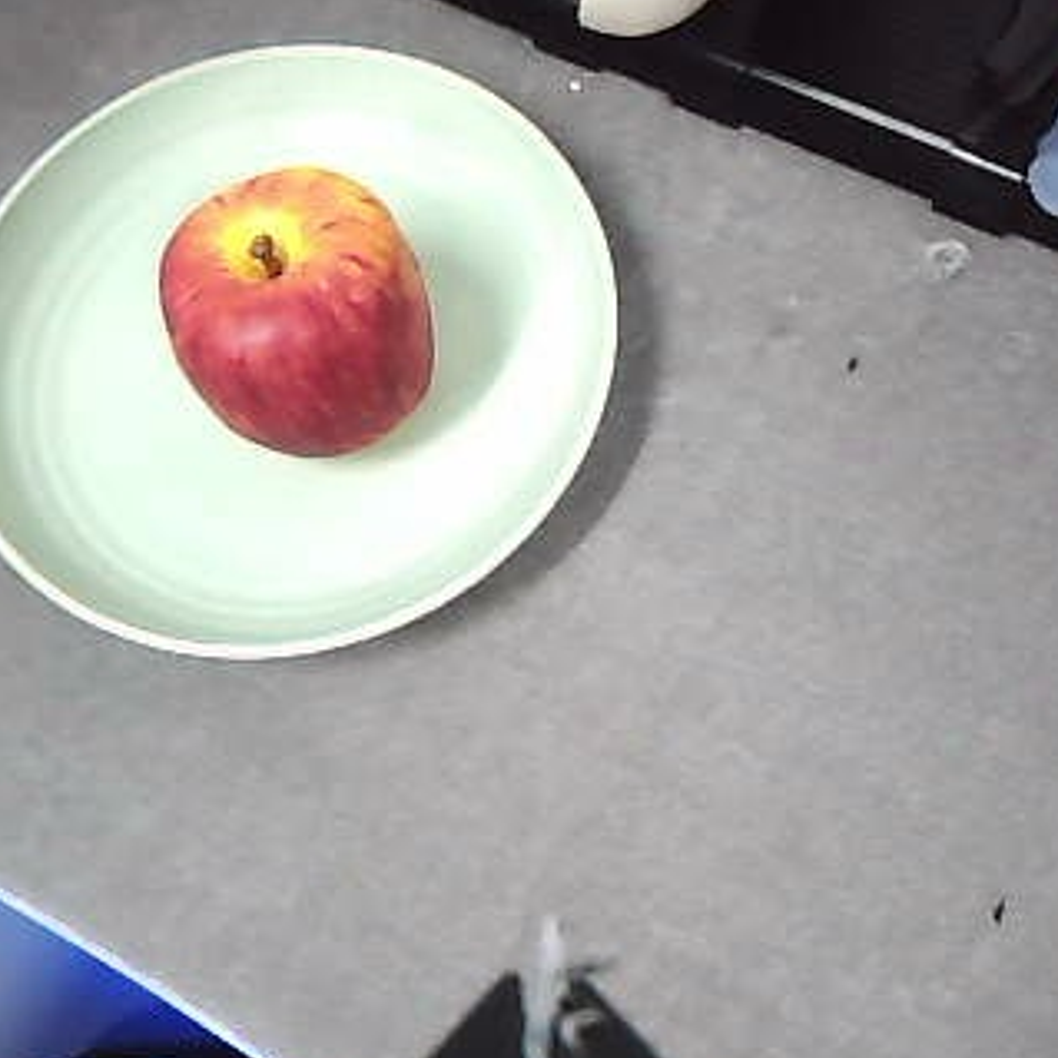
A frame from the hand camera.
Hey, how wide's the apple?

The breadth of the apple is about 6.8 centimeters.

How far does the green plate lie from the point of view of this shot?

The distance from the camera to the green plate is 44.1 centimeters.

